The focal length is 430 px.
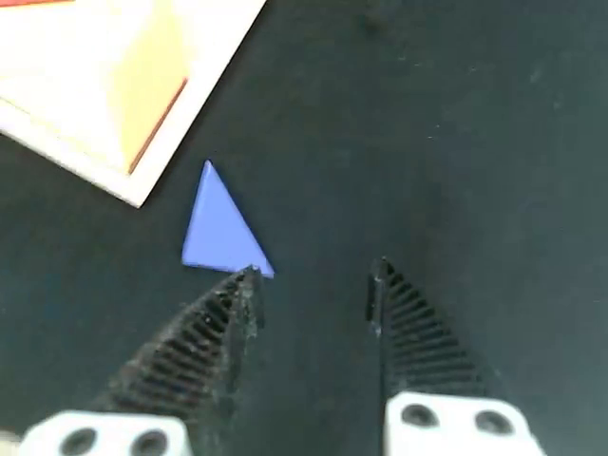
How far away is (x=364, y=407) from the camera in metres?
0.261

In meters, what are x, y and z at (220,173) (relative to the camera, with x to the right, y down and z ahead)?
(-0.038, -0.023, 0.210)

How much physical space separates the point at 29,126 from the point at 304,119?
12.3 cm

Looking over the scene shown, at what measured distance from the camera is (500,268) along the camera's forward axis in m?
0.285

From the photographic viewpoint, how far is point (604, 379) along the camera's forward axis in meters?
0.316

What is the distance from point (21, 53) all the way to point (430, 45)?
0.201m

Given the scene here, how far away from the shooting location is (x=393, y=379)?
87 mm

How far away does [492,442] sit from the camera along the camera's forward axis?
0.233 feet

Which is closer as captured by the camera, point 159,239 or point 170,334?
point 170,334

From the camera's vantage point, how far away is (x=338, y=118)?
22.9cm

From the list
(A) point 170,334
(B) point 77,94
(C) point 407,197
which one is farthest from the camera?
(C) point 407,197

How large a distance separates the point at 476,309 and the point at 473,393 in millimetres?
216

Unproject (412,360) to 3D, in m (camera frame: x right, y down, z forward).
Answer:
(0.024, 0.029, 0.092)

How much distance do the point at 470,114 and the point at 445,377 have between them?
21.0 centimetres

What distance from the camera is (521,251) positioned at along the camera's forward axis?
0.290 meters

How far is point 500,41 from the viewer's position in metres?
0.260

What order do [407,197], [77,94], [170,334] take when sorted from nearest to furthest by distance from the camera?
[170,334], [77,94], [407,197]

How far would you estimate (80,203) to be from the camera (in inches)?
7.50

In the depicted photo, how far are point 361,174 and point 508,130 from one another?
10.7 cm

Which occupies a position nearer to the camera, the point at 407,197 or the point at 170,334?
the point at 170,334

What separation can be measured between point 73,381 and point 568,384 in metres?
0.317

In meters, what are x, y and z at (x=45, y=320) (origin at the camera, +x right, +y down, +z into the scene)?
(-0.112, 0.044, 0.192)

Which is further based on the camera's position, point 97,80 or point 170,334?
point 97,80
